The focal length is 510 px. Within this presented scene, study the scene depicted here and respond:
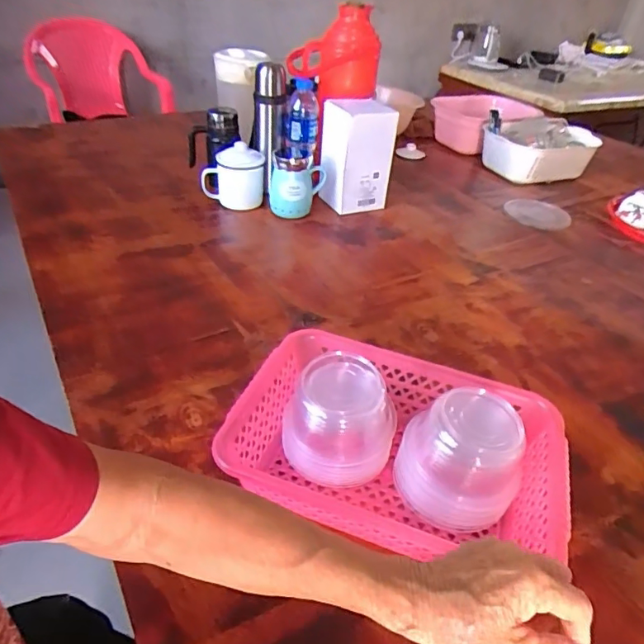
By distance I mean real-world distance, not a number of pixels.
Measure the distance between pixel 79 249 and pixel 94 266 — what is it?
0.07m

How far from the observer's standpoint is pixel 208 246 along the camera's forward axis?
90.2cm

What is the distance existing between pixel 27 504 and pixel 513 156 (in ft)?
4.34

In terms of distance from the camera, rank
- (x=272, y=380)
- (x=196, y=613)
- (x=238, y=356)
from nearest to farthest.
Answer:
(x=196, y=613), (x=272, y=380), (x=238, y=356)

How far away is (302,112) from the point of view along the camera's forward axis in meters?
1.01

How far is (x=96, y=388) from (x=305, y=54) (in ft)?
2.85

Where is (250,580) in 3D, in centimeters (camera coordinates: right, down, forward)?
(-4.8, 17.3, 33.8)

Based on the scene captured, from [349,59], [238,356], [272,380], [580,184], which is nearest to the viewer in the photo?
[272,380]

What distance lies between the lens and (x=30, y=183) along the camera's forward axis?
108.0cm

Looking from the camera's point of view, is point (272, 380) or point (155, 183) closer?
point (272, 380)

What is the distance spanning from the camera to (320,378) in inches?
20.35

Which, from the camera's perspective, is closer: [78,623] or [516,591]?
[516,591]

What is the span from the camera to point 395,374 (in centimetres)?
57.9

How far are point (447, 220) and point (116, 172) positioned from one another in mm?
761

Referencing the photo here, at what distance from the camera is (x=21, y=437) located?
0.896 feet

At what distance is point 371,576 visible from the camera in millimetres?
317

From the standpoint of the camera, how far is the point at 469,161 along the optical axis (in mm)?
1433

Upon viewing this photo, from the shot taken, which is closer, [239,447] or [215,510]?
[215,510]

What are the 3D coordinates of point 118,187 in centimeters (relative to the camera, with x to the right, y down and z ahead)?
(-44.2, -29.3, 109.7)

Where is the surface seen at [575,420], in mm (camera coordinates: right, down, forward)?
(309, 120, 616)

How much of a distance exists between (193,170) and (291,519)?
97.5cm

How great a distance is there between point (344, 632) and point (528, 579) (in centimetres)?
17.9

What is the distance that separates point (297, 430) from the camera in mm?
519
